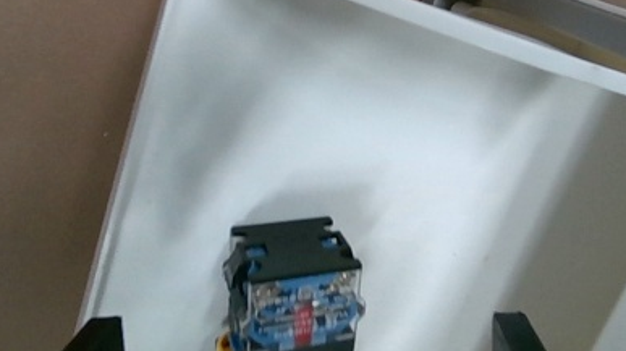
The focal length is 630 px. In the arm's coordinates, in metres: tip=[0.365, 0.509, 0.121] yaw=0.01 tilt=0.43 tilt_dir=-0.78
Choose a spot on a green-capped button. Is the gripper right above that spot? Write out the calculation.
Green-capped button: pixel (295, 314)
Spot straight below the gripper: (288, 270)
Gap right in the image ≈ 0.000 m
Gap up in the image ≈ -0.012 m
Image right, in the arm's axes = (cos(yaw), sin(yaw)) = (cos(0.01), sin(0.01)) = (1.000, 0.010)
Image up, in the arm's axes = (-sin(yaw), cos(yaw)) = (-0.010, 1.000)
Move = gap right × image right + gap up × image up = 0.000 × (1.000, 0.010) + (-0.012) × (-0.010, 1.000) = (0.000, -0.012) m
Goal = tip + move = (0.365, 0.509) + (0.000, -0.012) = (0.365, 0.497) m
Length of the move = √(0.000² + (-0.012)²) = 0.012 m
Lined up (within 0.02 m)? 0.012 < 0.02, so yes
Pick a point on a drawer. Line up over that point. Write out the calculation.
Drawer: pixel (235, 80)
Spot straight below the gripper: (288, 270)
Gap right in the image ≈ -0.007 m
Gap up in the image ≈ 0.053 m
Image right, in the arm's axes = (cos(yaw), sin(yaw)) = (cos(0.01), sin(0.01)) = (1.000, 0.010)
Image up, in the arm's axes = (-sin(yaw), cos(yaw)) = (-0.010, 1.000)
Move = gap right × image right + gap up × image up = -0.007 × (1.000, 0.010) + 0.053 × (-0.010, 1.000) = (-0.008, 0.053) m
Goal = tip + move = (0.365, 0.509) + (-0.008, 0.053) = (0.357, 0.562) m
Length of the move = √((-0.008)² + 0.053²) = 0.054 m
Lined up to begin with (within 0.02 m)? 0.054 ≥ 0.02, so no
